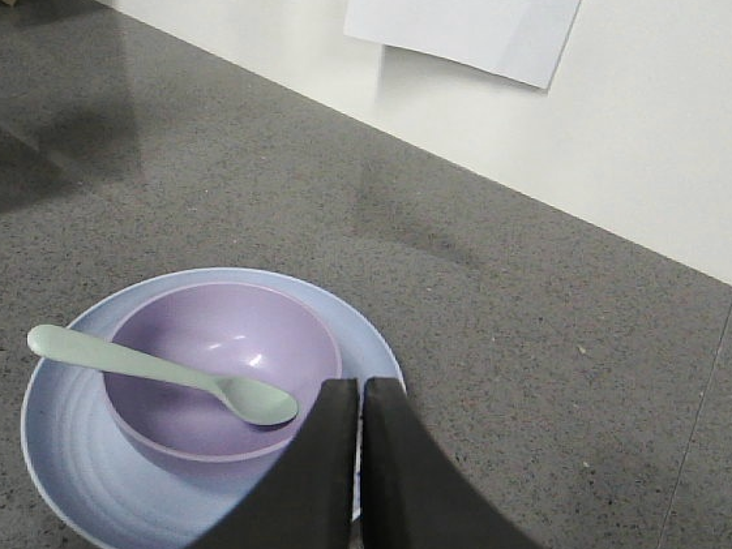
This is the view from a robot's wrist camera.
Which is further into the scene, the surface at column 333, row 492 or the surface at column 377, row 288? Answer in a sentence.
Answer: I'd go with the surface at column 377, row 288.
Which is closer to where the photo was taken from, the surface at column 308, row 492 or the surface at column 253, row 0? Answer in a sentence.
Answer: Pretty sure it's the surface at column 308, row 492.
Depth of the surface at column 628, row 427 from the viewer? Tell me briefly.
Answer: Around 457 millimetres.
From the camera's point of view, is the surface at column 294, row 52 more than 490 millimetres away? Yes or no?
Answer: yes
